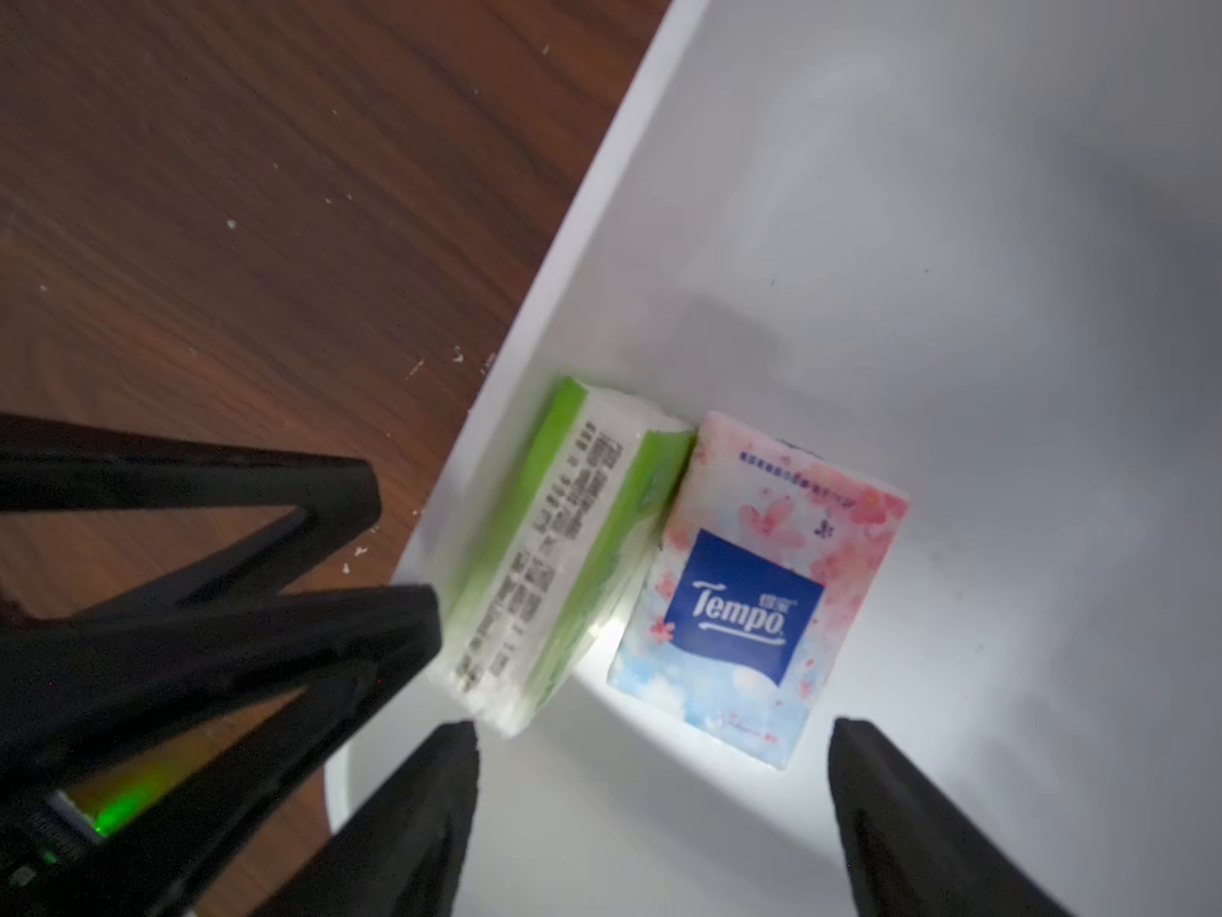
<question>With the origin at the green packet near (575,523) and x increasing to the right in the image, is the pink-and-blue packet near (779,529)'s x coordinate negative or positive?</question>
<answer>positive</answer>
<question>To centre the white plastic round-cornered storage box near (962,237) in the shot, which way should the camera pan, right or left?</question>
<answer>right</answer>
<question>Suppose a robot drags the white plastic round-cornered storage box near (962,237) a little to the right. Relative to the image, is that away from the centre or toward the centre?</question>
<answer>away from the centre</answer>
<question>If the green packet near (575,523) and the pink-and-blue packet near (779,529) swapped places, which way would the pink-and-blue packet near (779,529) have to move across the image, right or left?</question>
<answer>left</answer>
